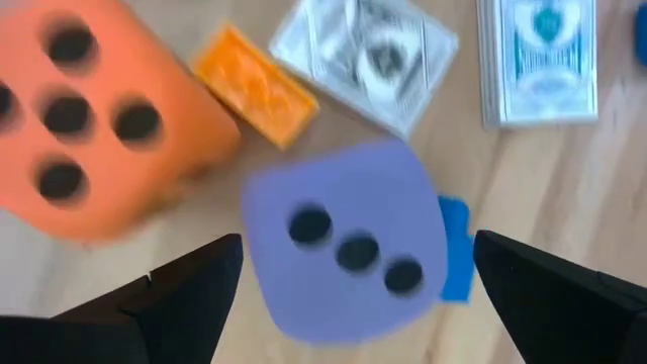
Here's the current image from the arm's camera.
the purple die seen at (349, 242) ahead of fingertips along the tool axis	0.6 inches
